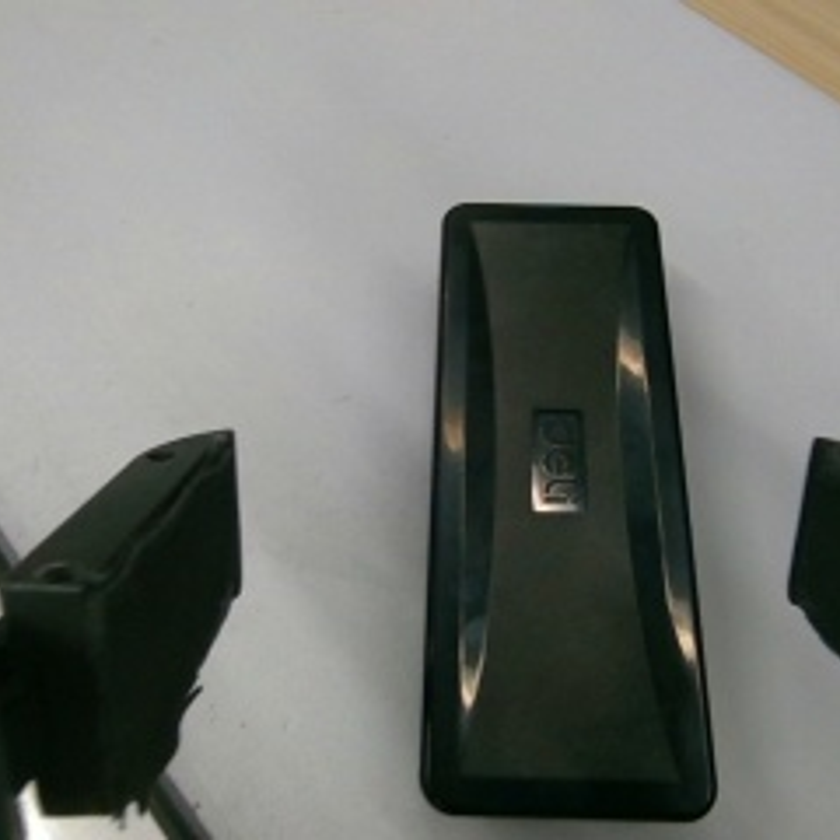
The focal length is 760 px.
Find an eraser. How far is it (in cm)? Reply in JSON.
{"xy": [568, 509], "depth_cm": 14.2}
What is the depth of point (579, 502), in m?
0.14
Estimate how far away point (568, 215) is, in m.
0.17
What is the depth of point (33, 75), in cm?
23.2
